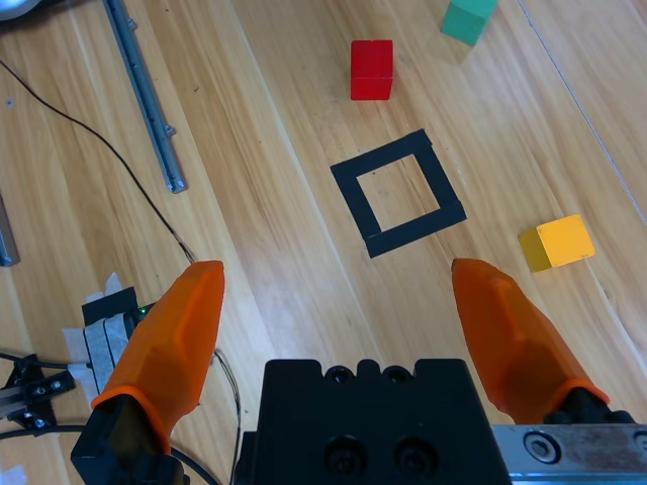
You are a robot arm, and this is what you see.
Question: What's the minimum gripper opening that fits around the red cube at 371,56? Report lengths in cm. A rough figure will do.
Answer: 4 centimetres.

Question: What's the minimum gripper opening that fits around the black tape square? Report lengths in cm. A rough figure will do.
Answer: 10 centimetres.

